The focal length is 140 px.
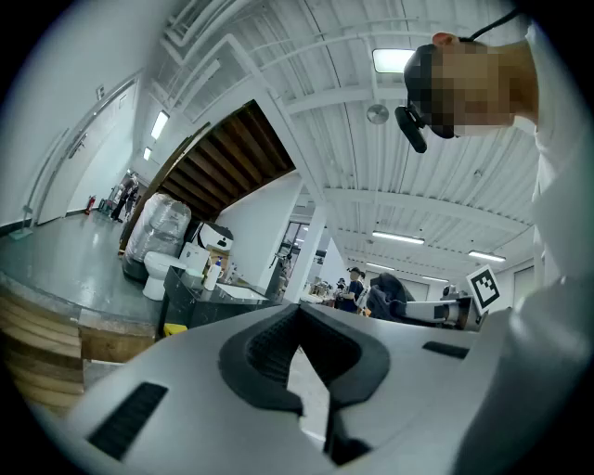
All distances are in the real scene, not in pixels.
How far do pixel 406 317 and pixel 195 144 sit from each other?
8.382ft

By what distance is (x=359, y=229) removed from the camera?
3.83 meters

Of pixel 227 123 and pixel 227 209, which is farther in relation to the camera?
pixel 227 209

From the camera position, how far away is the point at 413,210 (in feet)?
7.34

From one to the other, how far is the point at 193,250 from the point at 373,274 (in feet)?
20.04

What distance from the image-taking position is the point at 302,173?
7.133 ft

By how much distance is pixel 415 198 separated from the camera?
191.4 cm

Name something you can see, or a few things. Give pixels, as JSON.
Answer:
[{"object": "white ribbed ceiling", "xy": [306, 70]}]

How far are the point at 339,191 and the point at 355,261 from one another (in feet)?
12.33

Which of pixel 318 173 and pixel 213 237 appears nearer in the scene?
pixel 213 237

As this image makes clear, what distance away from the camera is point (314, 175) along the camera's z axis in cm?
219.2

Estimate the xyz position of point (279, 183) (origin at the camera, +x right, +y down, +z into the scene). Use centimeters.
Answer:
(-31.8, -99.0, 247.0)

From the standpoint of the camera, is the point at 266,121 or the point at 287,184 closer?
the point at 266,121

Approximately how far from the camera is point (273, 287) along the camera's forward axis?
99.04 inches

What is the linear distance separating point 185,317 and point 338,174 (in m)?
2.59

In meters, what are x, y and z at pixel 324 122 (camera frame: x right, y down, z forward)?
(0.343, -1.443, 1.466)

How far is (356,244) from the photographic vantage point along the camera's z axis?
4.81 metres

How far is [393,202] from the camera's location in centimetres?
205.1
